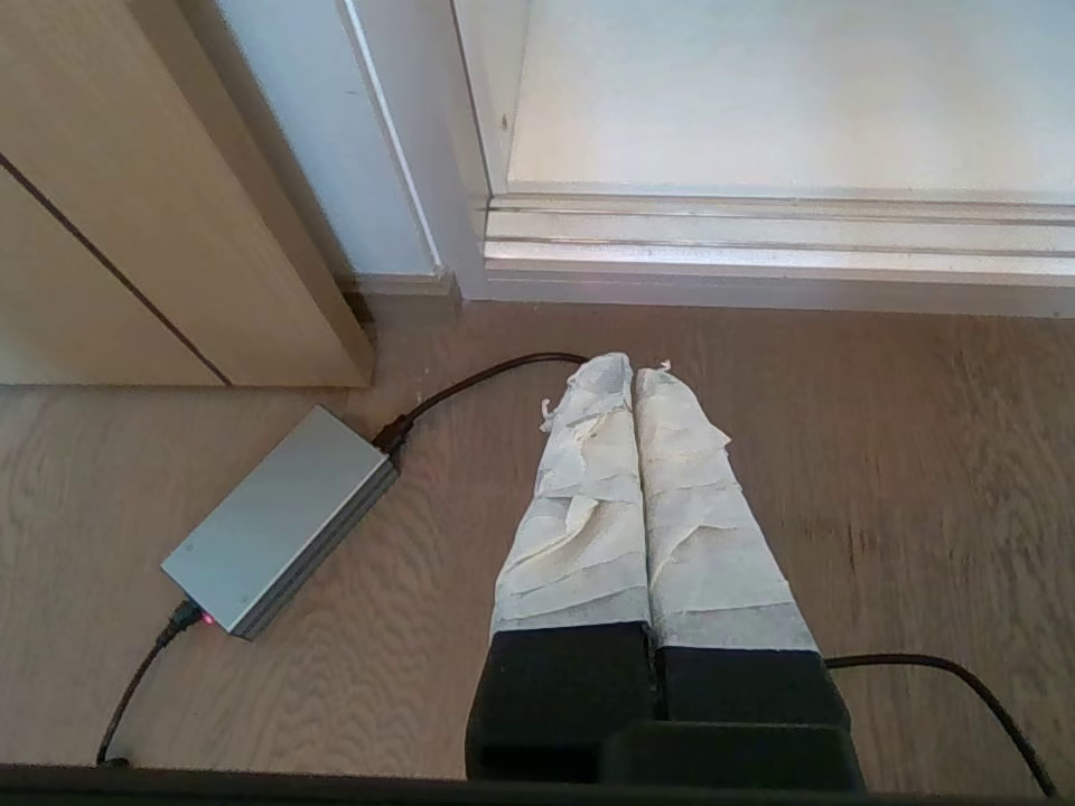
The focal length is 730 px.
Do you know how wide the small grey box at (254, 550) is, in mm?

108

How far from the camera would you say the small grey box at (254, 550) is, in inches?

26.8

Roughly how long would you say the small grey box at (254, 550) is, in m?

0.207

